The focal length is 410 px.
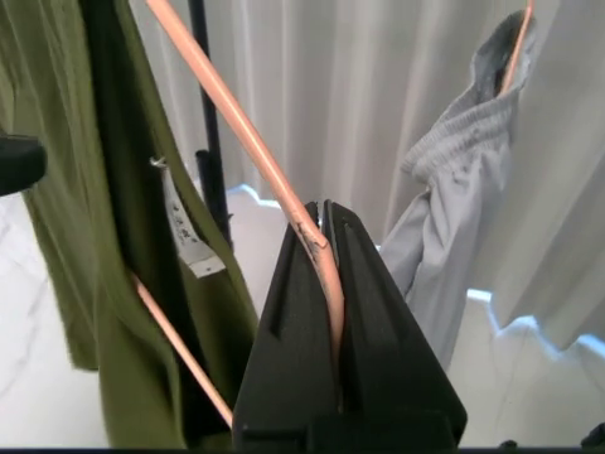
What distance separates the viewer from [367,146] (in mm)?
1306

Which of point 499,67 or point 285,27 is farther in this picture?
point 285,27

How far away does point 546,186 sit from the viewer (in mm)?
1030

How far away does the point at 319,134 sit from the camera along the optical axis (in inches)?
54.34

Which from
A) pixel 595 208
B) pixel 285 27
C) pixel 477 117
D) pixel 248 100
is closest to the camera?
pixel 477 117

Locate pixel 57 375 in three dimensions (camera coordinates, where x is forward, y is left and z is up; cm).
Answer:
(118.1, 73.5, -44.4)

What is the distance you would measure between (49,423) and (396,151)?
4.140 ft

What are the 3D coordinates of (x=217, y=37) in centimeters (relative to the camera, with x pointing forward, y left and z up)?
(137.4, 29.1, 64.8)

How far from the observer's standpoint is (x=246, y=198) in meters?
1.815

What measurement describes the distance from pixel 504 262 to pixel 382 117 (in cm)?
58.9

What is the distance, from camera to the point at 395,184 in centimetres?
133.9

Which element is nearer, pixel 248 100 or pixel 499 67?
pixel 499 67

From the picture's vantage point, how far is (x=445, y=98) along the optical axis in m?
1.067

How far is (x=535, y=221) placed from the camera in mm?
1102

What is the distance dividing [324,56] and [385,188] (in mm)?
466

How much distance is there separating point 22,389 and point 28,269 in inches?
19.89

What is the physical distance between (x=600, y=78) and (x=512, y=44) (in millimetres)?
596

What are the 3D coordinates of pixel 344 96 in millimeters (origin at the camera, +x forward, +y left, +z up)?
(1238, -127, 395)

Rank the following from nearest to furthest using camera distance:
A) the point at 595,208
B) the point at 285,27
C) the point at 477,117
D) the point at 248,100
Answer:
the point at 477,117 → the point at 595,208 → the point at 285,27 → the point at 248,100

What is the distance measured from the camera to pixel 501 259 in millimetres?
1285

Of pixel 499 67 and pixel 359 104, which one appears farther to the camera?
pixel 359 104

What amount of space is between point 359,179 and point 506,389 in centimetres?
77.4

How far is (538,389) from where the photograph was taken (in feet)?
3.892
